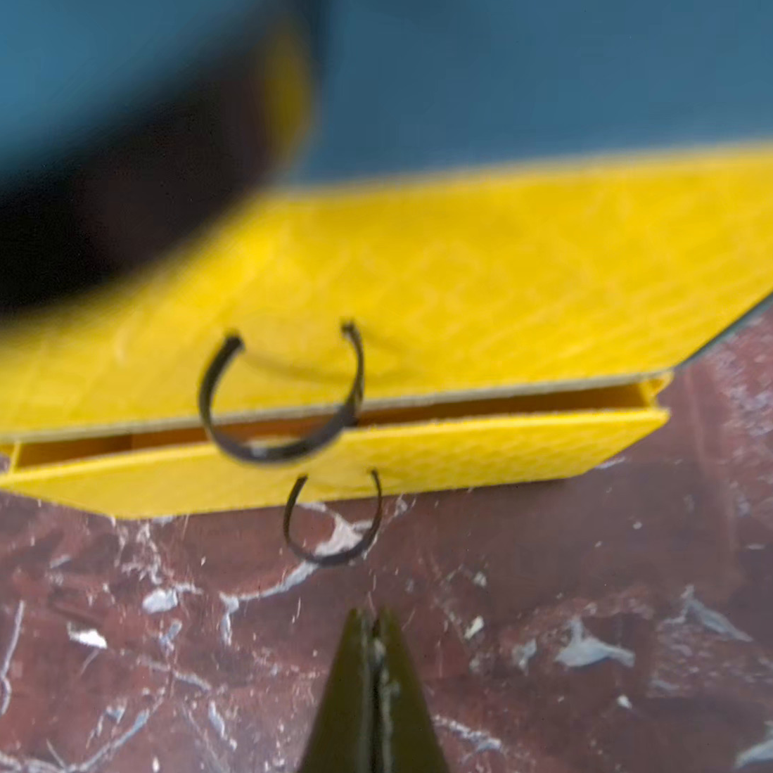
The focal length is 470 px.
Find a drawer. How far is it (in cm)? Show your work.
Location: (526, 438)
Endpoints: (5, 489), (663, 423)
Size in the image = √((663 − 5)² + (489 − 423)²) = 661 px
Real size ≈ 18.5 cm
Depth = focal length × real size ÷ size in the image = 470 × 18.5 ÷ 661 = 13.2 cm
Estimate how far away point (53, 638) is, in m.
0.179
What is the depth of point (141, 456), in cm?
12.8
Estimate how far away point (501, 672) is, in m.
0.166
